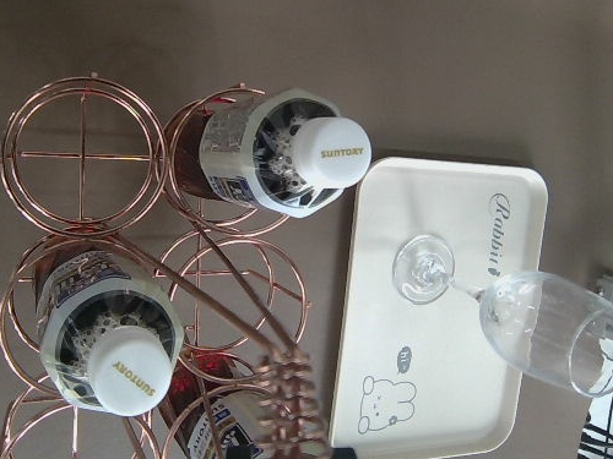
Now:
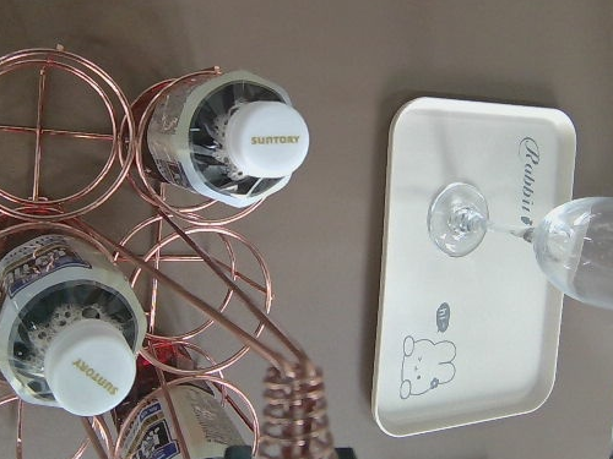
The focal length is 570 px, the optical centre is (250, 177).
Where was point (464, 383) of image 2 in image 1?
[422, 422]
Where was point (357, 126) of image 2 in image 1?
hidden
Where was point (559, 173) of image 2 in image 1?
[529, 227]
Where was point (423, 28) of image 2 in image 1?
[397, 90]
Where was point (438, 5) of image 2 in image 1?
[413, 68]
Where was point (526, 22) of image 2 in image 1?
[503, 84]
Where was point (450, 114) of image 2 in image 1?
[420, 171]
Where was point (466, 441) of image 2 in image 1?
out of view
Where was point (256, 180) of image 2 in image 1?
moved
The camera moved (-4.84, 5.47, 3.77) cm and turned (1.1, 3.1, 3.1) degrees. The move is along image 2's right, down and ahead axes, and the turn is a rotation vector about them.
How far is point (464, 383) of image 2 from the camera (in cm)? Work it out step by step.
Match in image 1: (422, 422)
Lens distortion: small
With the camera's turn undone = (422, 422) rotated by (-1.1, -3.1, -3.1) degrees = (403, 422)
Parallax in x = 403 − 464 = -61 px
Pixels from centre = 403 − 250 = 153 px
Depth = (focal length × move right − pixels from centre × move ahead) / parallax = (570 × (-4.84) − 153 × 3.77) / (-61) = (-2758.8 − 576.81) / (-61) = -3335.61 / (-61) = 54.7 cm
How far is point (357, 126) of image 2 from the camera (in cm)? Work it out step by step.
Match in image 1: hidden, so can't triangulate
Depth by eye ≈ 48.5 cm
